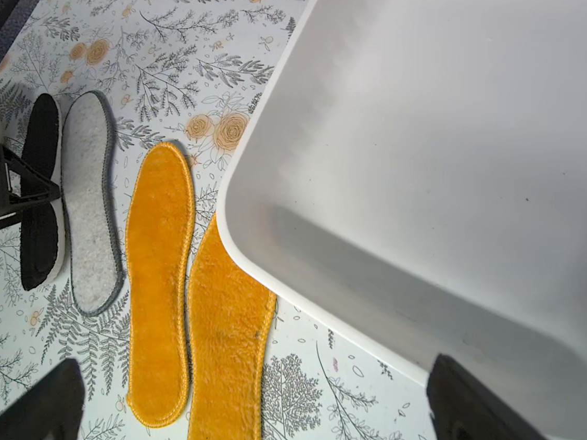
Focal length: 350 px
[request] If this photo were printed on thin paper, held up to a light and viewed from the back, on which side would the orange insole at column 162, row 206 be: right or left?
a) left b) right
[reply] b)
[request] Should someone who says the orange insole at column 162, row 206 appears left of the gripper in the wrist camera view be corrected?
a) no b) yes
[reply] a)
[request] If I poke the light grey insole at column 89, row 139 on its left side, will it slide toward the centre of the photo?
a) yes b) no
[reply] a)
